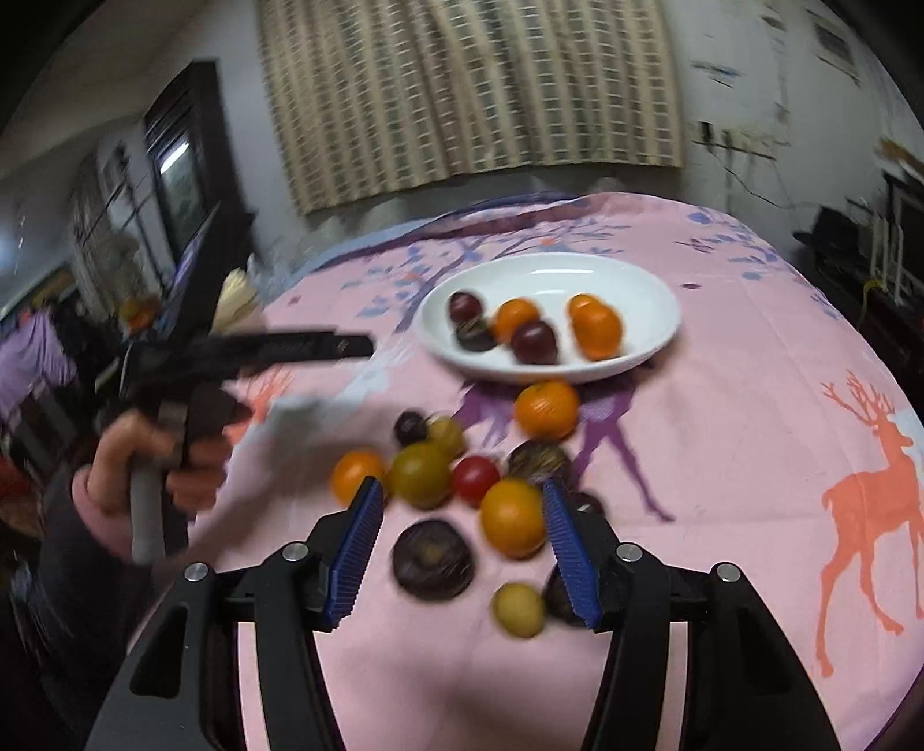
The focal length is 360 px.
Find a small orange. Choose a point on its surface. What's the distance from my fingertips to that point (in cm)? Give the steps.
Where the fingertips would meet: pixel (467, 491), depth ~ 12.9 cm
Small orange: pixel (518, 311), depth ~ 29.0 cm
Forward = object depth - fingertip depth = 29.0 - 12.9 = 16.1 cm
Right of the fingertips ~ 4.4 cm
Down from the fingertips ~ -10.5 cm
Straight-line distance = sqrt(forward**2 + right**2 + down**2) = sqrt(16.1**2 + 4.4**2 + (-10.5)**2) = 19.7 cm
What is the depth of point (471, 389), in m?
0.290
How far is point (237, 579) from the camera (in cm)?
6.7
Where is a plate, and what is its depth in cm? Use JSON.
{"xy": [550, 280], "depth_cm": 40.8}
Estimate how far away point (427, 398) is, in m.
0.292
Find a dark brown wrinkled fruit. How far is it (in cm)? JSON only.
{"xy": [431, 559], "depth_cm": 16.0}
